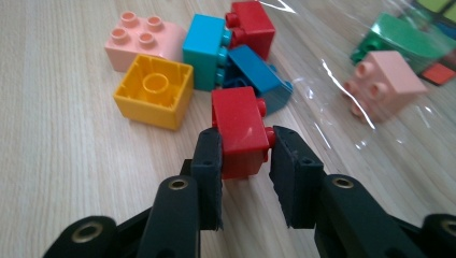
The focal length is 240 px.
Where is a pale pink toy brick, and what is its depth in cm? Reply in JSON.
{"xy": [385, 86], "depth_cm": 12.7}
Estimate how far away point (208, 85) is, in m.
0.145
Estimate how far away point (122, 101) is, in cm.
11.6
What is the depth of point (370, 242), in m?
0.048
